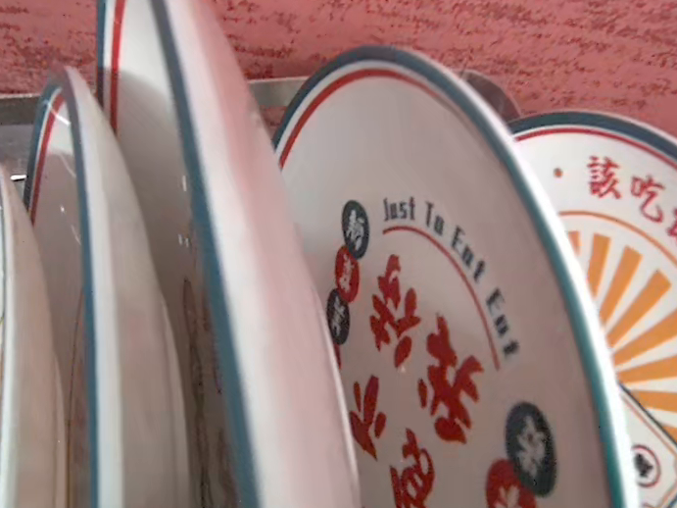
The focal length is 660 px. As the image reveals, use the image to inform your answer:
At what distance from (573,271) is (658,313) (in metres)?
0.11

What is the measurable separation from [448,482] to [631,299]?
0.08 m

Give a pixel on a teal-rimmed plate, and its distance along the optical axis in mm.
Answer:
(222, 257), 68 mm

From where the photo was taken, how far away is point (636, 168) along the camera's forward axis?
0.661ft

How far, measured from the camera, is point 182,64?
77 mm

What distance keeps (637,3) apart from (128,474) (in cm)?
36.7

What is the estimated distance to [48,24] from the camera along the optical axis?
365 mm

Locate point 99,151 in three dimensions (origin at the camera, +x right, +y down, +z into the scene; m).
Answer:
(-0.041, -0.017, 0.112)

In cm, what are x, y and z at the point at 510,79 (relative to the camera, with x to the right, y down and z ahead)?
(10.7, -10.2, 40.2)

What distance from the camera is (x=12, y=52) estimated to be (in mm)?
380

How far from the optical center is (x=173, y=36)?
79mm

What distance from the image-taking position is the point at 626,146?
20.2cm

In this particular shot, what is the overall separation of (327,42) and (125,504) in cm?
32.3

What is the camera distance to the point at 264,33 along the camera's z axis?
370mm

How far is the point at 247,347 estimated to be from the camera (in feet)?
0.21
